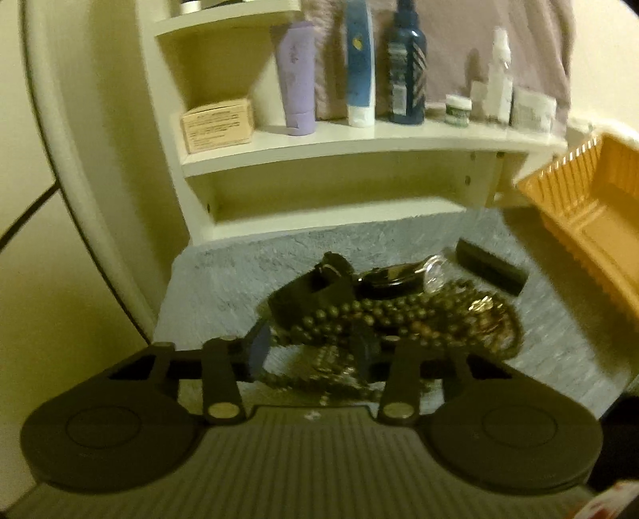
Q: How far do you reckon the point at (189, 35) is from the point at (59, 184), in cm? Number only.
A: 22.6
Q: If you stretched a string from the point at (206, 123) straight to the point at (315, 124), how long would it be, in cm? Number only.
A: 10.2
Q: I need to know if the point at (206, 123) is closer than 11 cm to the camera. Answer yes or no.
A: No
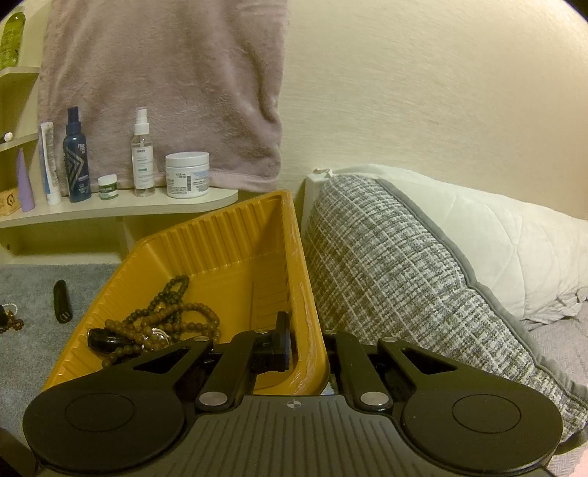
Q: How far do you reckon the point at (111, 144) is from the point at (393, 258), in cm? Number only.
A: 42.1
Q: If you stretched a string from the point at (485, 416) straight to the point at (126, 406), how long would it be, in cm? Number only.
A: 7.9
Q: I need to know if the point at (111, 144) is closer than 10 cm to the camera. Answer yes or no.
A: No
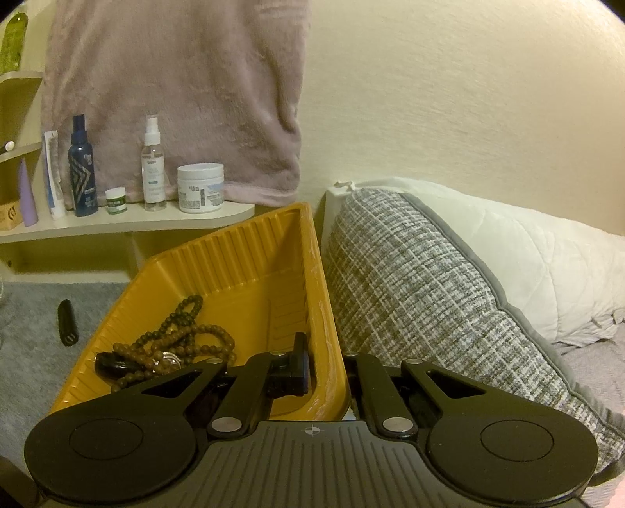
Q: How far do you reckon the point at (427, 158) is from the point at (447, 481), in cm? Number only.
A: 53.3
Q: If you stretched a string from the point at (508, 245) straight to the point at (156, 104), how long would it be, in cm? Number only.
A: 54.3
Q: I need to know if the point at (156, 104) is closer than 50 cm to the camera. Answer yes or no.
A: Yes
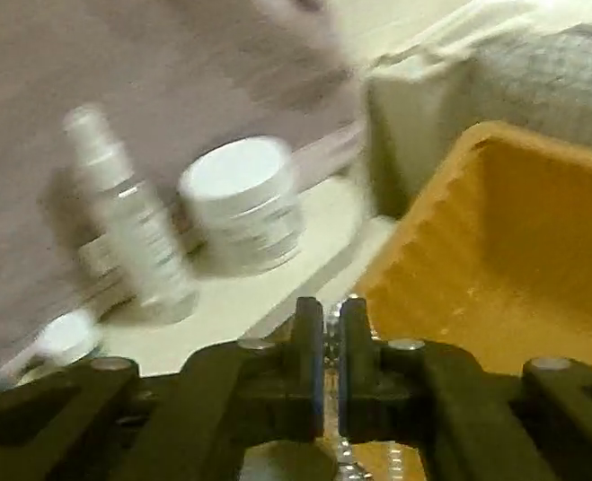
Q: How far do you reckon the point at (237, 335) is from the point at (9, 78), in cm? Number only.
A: 17.8
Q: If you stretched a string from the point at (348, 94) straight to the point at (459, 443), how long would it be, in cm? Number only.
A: 41.2
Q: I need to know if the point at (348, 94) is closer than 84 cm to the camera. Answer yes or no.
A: Yes
